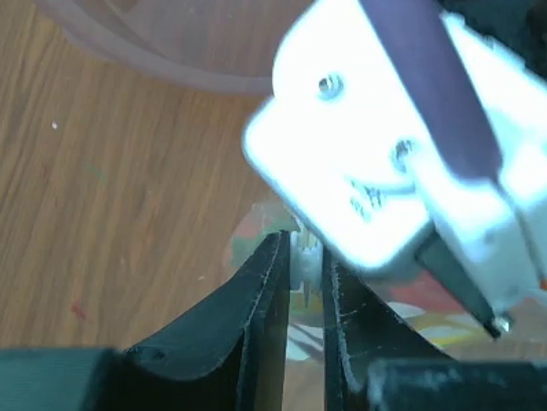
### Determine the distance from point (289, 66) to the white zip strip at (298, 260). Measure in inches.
Approximately 2.2 inches

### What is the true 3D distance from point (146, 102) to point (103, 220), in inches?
Approximately 4.5 inches

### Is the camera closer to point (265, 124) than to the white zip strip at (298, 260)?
Yes

